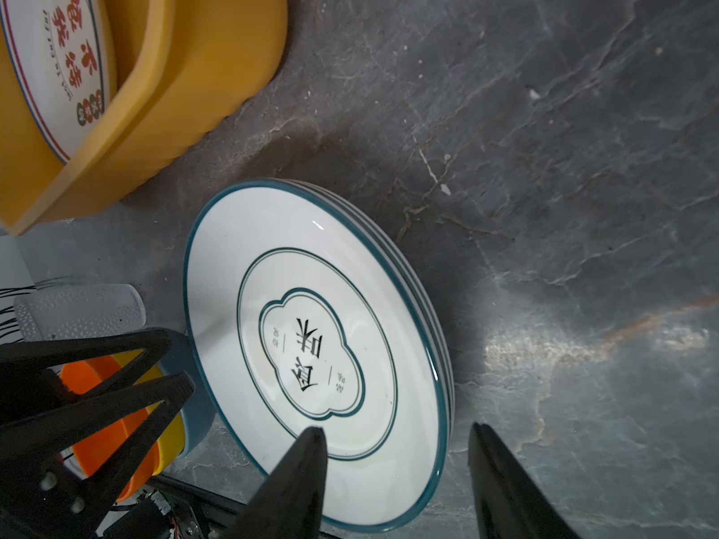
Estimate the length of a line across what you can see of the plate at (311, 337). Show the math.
True span ≈ 19.1 cm
Edge pixels: (216, 196), (418, 512)
Span in the image = sqrt((418 - 216)^2 + (512 - 196)^2) = 375 px
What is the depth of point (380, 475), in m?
0.180
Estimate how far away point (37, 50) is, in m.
0.276
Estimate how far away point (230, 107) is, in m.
0.173
